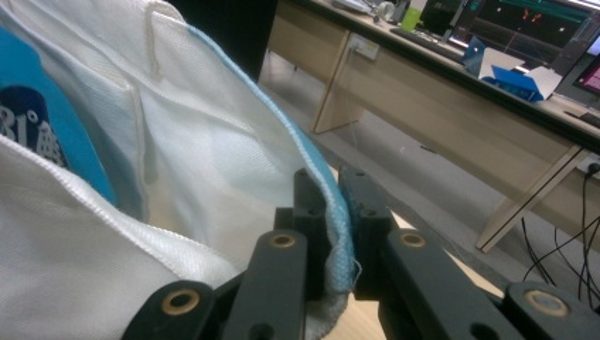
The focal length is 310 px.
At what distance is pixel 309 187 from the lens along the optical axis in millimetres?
93

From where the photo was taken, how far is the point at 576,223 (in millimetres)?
1393

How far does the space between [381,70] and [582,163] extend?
102.2cm

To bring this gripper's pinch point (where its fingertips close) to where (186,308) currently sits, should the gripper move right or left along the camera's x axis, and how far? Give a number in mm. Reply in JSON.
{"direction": "left", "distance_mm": 29}

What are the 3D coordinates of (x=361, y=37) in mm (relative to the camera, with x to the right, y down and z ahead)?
(359, -764, 1775)

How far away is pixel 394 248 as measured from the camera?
0.07 metres

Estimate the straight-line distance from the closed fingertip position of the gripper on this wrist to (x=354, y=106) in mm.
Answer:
2356

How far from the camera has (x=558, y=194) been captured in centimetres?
140.4

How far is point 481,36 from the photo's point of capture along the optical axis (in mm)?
1786

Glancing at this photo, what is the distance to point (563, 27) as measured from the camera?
154.7cm

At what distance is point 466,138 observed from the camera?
1.57 metres

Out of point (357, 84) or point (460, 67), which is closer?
point (460, 67)

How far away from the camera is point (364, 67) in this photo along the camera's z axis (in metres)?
1.82

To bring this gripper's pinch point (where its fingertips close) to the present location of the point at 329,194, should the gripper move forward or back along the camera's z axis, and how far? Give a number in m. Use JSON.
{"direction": "back", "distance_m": 0.024}

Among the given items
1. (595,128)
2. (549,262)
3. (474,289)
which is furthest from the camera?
(549,262)

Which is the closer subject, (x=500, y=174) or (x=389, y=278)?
(x=389, y=278)

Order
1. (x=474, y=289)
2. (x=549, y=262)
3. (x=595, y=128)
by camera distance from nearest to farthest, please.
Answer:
(x=474, y=289), (x=595, y=128), (x=549, y=262)

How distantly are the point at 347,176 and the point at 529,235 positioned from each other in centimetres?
222.4

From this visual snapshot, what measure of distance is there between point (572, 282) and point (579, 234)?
376 millimetres

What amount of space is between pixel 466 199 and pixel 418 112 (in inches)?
30.70

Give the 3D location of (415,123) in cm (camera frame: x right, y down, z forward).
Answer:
(65.1, -25.7, 172.5)

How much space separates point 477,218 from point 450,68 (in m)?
1.00

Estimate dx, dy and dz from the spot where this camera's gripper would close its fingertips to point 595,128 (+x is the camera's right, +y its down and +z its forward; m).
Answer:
(1.184, -0.174, 1.122)

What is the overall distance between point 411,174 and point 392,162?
0.15m

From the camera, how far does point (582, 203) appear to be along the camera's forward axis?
1356mm

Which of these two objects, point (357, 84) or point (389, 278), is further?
point (357, 84)

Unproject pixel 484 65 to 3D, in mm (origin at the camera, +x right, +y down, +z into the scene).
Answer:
(779, -437, 1285)
